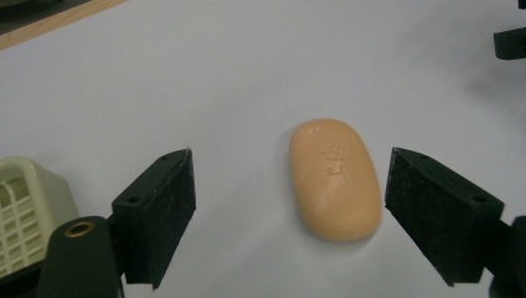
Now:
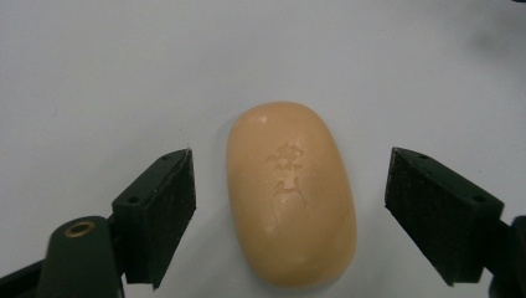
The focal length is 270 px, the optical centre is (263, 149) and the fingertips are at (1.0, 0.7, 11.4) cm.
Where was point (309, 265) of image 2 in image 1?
[349, 226]
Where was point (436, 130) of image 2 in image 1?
[441, 146]
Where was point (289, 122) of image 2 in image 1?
[334, 131]
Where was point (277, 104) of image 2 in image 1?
[324, 120]
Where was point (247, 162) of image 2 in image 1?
[305, 155]
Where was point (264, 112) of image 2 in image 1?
[316, 124]
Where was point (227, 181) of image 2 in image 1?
[289, 168]
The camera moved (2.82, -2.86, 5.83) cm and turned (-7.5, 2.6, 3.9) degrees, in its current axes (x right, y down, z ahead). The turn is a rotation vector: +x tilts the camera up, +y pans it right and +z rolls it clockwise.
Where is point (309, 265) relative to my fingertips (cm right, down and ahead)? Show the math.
In image 1: (349, 226)
Lens distortion: small
Corrected for the turn = (349, 226) rotated by (7.5, -2.6, -3.9) degrees = (337, 183)
Disparity in y = 183 − 265 = -82 px
Pixels from centre = 183 − 149 = 34 px
Depth = (focal length × move down − pixels from centre × move ahead) ÷ disparity = (270 × (-2.86) − 34 × 5.83) ÷ (-82) = (-772.2 − 198.22) ÷ (-82) = -970.42 ÷ (-82) = 11.8 cm
Right of the camera = (x − centre x) × depth ÷ focal length = (309 − 263) × 11.8 ÷ 270 = 2.0 cm
Down from the camera = (y − centre y) × depth ÷ focal length = (265 − 149) × 11.8 ÷ 270 = 5.1 cm
From the fingertips = (right, down, depth) − fingertips = (2.0, 5.1, 11.8) − (1.0, 0.7, 11.4) = (1.0, 4.4, 0.4) cm
Would closing now pinch that exact spot? no
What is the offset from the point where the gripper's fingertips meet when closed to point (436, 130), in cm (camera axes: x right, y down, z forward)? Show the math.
In image 1: (441, 146)
Lens distortion: small
Corrected for the turn = (441, 146) rotated by (7.5, -2.6, -3.9) degrees = (424, 99)
Disparity in y = 99 − 130 = -31 px
Pixels from centre = 99 − 149 = -50 px
Depth = (focal length × move down − pixels from centre × move ahead) ÷ disparity = (270 × (-2.86) − (-50) × 5.83) ÷ (-31) = (-772.2 − (-291.5)) ÷ (-31) = -480.7 ÷ (-31) = 15.5 cm
Right of the camera = (x − centre x) × depth ÷ focal length = (436 − 263) × 15.5 ÷ 270 = 9.9 cm
Down from the camera = (y − centre y) × depth ÷ focal length = (130 − 149) × 15.5 ÷ 270 = -1.1 cm
From the fingertips = (right, down, depth) − fingertips = (9.9, -1.1, 15.5) − (1.0, 0.7, 11.4) = (8.9, -1.8, 4.1) cm
Would closing now pinch that exact spot? no
